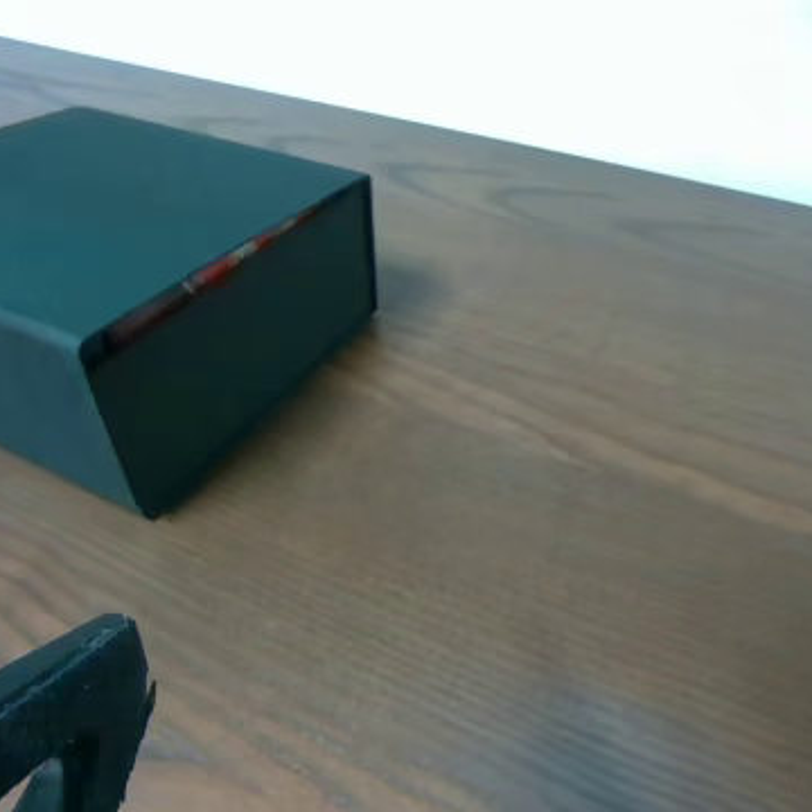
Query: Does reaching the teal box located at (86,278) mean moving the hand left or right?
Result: Left
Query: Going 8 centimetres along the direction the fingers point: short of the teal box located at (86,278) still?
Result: Yes
